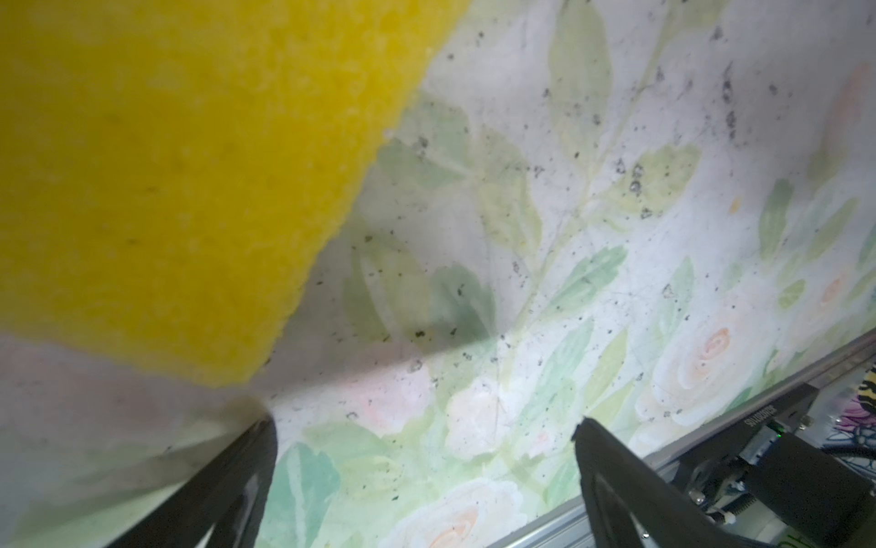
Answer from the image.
Is the target, the stray yellow sponge @ column 196, row 120, left or right of where the fingers are? Answer: left
Does the TCP fall short of the stray yellow sponge @ column 196, row 120 after 0.9 inches along its heading? True or false? Answer: false
